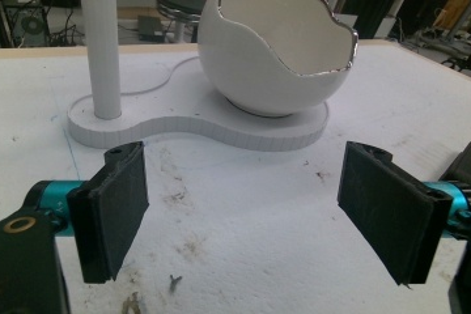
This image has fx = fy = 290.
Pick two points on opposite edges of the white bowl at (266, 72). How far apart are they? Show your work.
True span ≈ 12.9 cm
Edges: (200, 58), (352, 58)
Span in pixels = 352 - 200 = 152 px
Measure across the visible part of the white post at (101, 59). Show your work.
True span ≈ 1.9 cm
Edges: (89, 60), (118, 58)
Span in pixels = √((118 - 89)² + (60 - 58)²) = 29 px
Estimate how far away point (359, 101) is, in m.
0.356
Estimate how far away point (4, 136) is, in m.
0.202
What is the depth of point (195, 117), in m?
0.240
